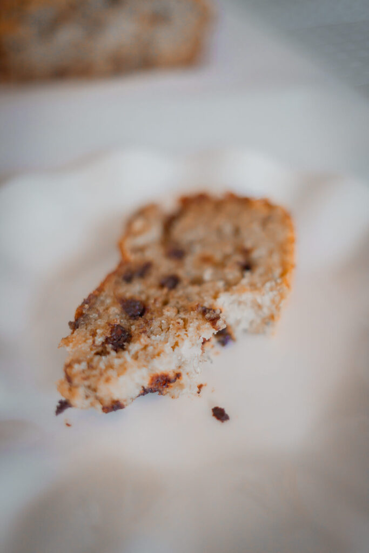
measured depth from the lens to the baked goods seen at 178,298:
174 mm
